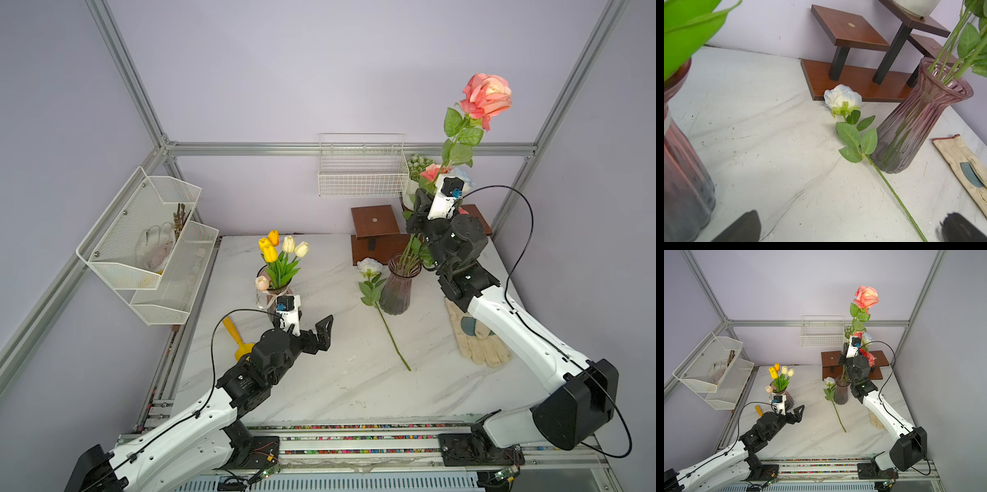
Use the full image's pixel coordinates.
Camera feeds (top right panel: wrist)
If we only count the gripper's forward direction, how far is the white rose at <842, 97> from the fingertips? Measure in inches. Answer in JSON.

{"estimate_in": 14.0}

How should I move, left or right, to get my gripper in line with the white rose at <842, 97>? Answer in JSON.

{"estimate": "left"}

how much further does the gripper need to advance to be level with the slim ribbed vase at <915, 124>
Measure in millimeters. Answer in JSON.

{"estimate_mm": 234}

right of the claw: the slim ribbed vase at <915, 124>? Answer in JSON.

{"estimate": true}

